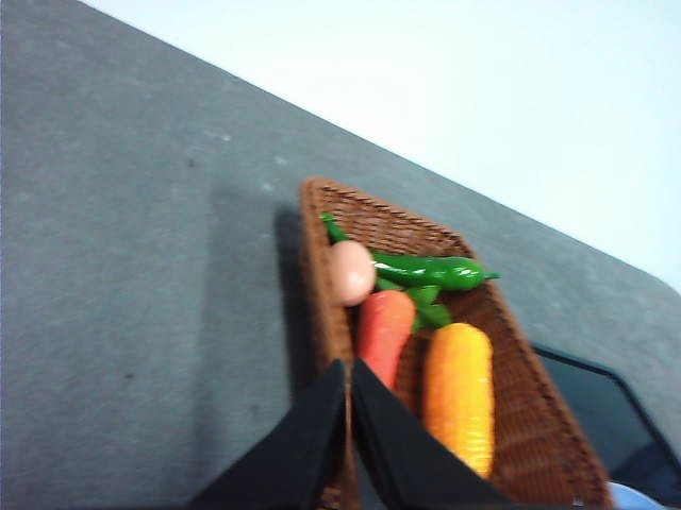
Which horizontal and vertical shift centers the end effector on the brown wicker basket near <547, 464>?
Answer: Move 136 mm to the right and 181 mm down.
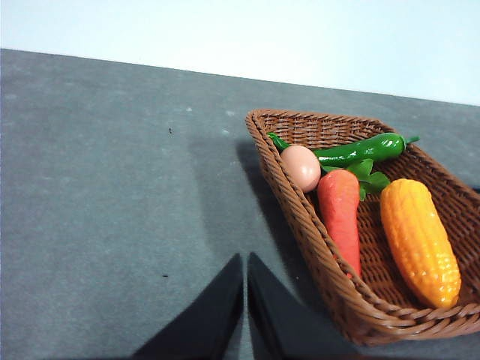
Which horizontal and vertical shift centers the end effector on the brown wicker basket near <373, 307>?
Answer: Move 69 mm to the right and 61 mm down.
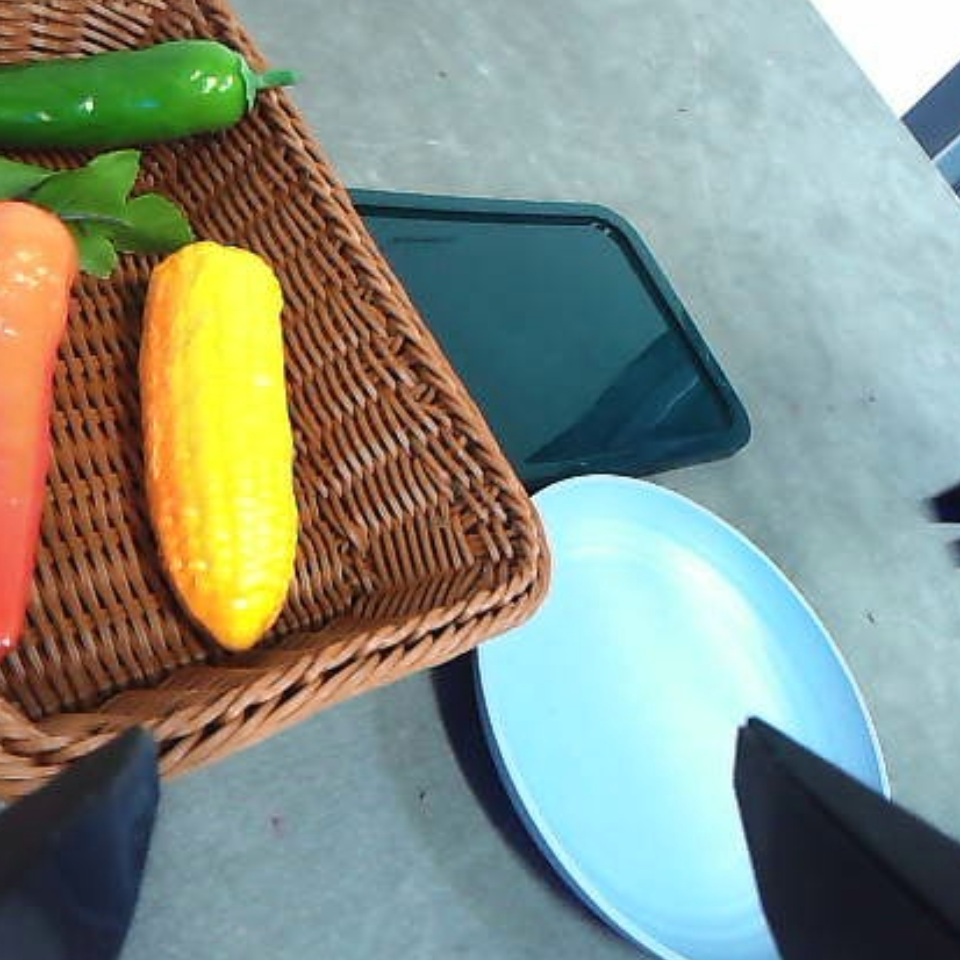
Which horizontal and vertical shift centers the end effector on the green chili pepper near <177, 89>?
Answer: Move 97 mm to the left and 75 mm up.
